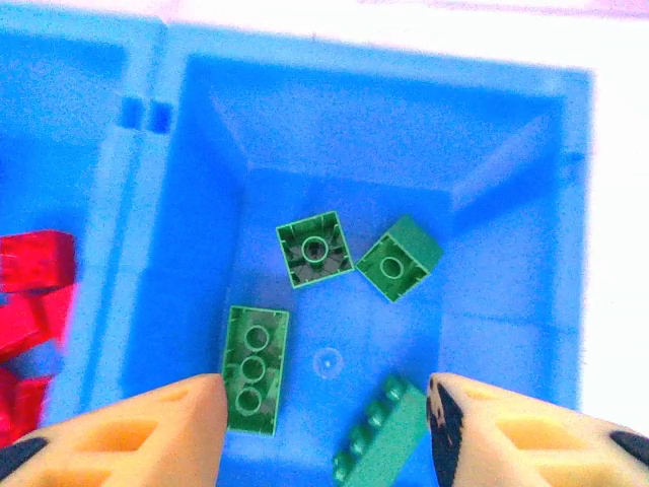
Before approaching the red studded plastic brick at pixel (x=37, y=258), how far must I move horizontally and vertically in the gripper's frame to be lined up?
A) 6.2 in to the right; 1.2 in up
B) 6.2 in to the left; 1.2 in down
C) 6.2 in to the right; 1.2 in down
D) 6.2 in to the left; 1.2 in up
B) 6.2 in to the left; 1.2 in down
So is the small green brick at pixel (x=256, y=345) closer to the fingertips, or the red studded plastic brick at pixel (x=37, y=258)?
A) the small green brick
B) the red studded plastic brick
A) the small green brick
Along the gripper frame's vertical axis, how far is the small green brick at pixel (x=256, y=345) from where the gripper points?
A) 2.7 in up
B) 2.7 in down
B) 2.7 in down
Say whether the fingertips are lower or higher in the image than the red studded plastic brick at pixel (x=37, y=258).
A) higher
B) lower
B) lower
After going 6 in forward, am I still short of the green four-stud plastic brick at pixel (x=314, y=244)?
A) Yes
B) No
B) No
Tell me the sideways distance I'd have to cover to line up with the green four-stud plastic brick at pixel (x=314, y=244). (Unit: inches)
0.2 in to the left
